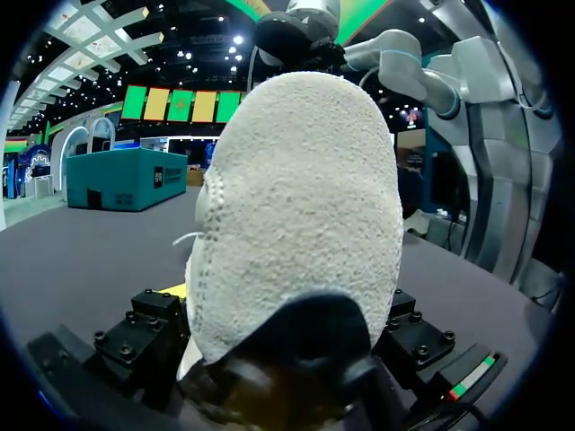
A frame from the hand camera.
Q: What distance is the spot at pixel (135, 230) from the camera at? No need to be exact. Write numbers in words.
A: twenty-three centimetres
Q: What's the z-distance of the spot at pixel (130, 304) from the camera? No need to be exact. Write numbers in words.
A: ten centimetres
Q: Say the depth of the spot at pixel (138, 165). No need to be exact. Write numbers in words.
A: thirty-one centimetres
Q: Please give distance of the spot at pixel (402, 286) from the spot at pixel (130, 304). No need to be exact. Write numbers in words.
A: twenty-five centimetres
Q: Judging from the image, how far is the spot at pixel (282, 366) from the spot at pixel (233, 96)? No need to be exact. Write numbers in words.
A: five hundred sixty-one centimetres
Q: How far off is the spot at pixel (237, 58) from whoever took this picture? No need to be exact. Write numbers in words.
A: four hundred four centimetres
